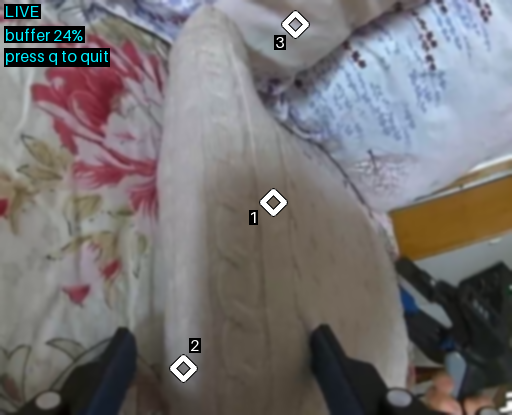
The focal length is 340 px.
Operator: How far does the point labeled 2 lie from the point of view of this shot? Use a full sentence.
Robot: The scene depth at the point labeled 2 is 9.9 centimeters.
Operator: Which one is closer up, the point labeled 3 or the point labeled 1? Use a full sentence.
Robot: Of the point labeled 3 and the point labeled 1, the one in front from the camera's view is the point labeled 1.
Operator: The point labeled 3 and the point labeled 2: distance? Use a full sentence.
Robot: As the crow flies, the point labeled 3 to the point labeled 2 is 21.5 centimeters.
